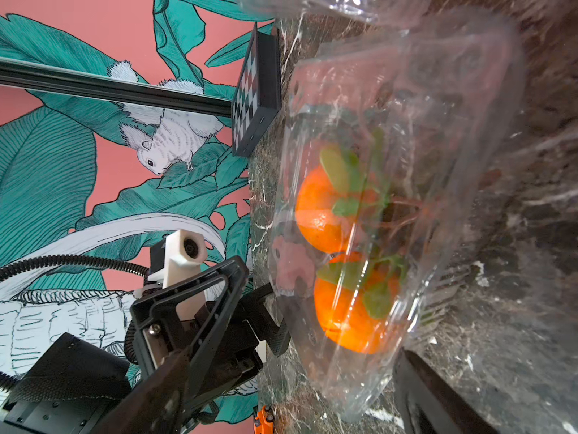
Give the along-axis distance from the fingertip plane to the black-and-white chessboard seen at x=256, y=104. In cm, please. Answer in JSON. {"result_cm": 36.4}
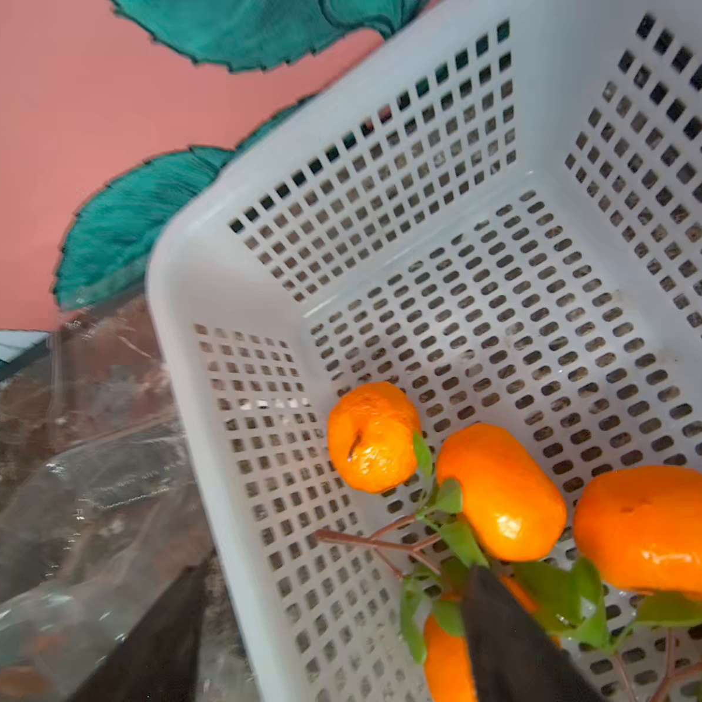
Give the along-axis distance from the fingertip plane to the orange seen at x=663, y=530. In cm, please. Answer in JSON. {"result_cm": 4.6}
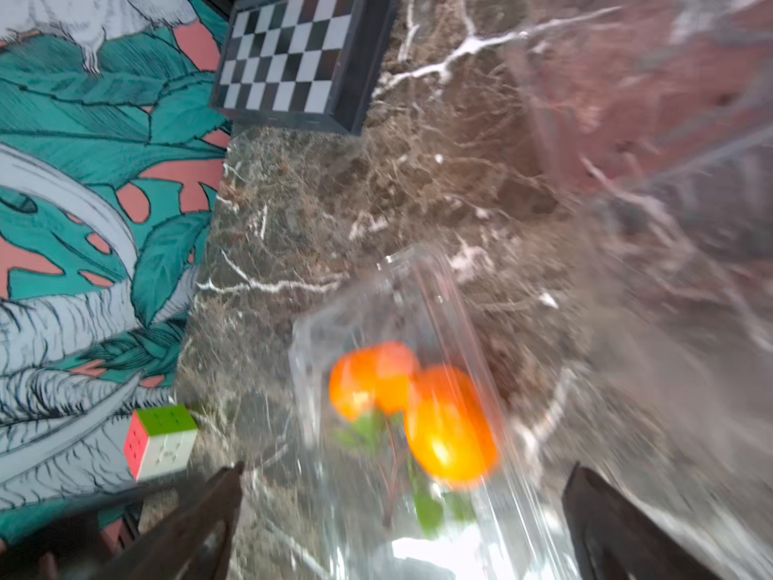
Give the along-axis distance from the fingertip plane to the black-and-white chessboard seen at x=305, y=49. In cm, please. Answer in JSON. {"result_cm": 32.3}
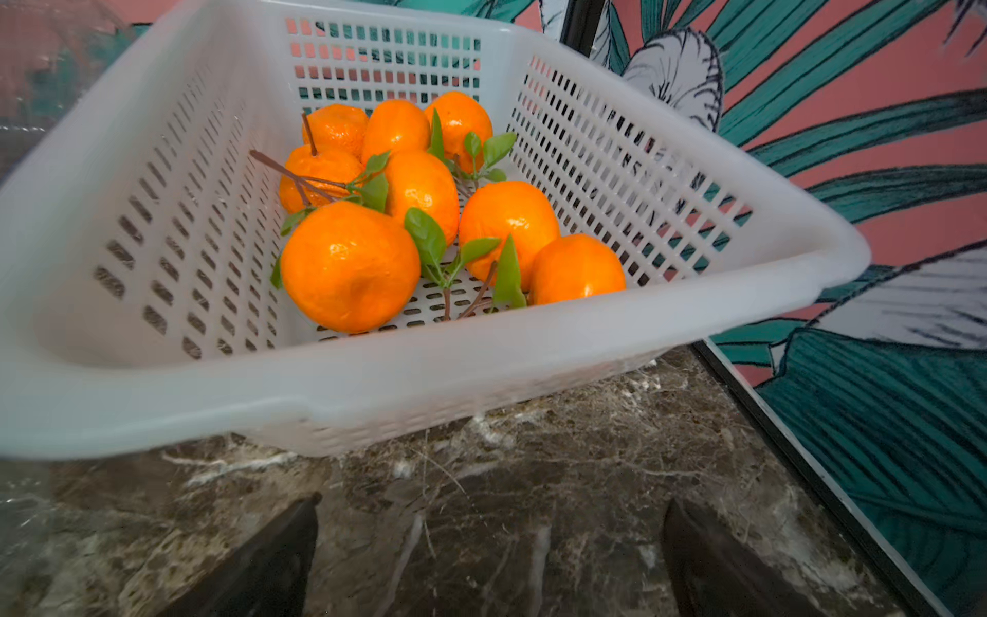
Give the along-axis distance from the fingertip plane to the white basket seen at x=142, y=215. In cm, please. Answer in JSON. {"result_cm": 4.2}
